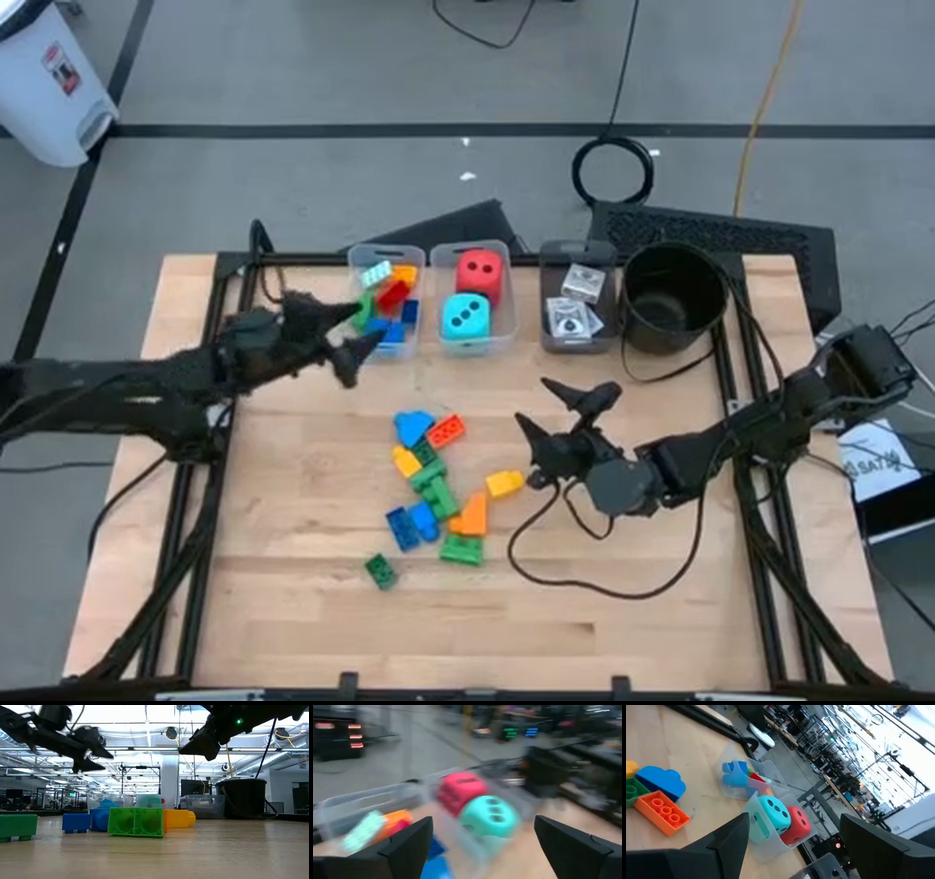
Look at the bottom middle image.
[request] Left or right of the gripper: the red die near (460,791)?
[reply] left
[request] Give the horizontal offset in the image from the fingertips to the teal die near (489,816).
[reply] right by 24 mm
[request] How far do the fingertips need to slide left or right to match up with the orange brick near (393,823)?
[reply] left by 139 mm
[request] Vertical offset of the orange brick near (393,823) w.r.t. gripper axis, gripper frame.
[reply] down by 83 mm
